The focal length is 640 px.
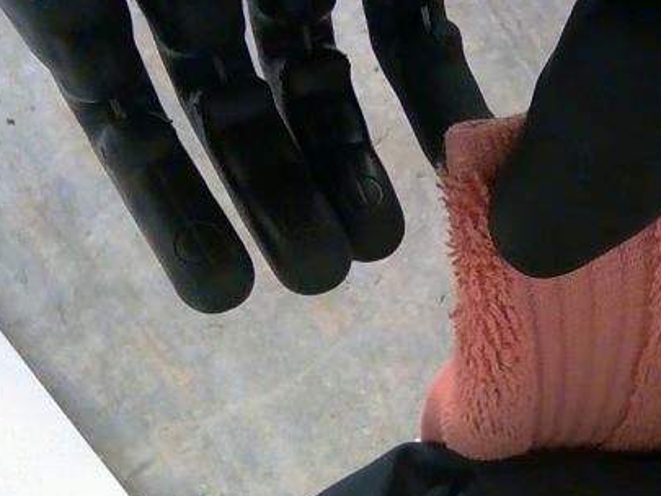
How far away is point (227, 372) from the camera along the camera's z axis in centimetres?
62.5

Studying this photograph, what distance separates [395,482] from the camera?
25.0 cm

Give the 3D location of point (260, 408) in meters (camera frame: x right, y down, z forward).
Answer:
(-0.068, 0.158, 0.625)

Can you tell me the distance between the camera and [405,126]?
2.047ft

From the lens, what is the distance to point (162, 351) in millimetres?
626

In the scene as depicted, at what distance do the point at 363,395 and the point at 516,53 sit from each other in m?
0.37

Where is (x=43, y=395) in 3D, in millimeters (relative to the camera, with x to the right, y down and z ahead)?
(-267, 139, 609)

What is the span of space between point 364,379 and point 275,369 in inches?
3.47

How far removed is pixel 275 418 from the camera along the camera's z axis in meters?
0.62

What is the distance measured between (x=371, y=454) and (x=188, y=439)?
180mm

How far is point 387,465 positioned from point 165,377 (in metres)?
0.41

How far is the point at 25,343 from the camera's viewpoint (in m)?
0.63

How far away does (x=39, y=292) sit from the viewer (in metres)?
0.63

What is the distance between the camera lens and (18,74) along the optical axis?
62.8 centimetres

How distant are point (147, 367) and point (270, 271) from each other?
150 millimetres

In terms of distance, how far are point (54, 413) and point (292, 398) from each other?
0.721 feet

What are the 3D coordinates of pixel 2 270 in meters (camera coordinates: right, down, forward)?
(-0.307, 0.022, 0.627)

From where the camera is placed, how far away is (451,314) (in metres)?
0.62
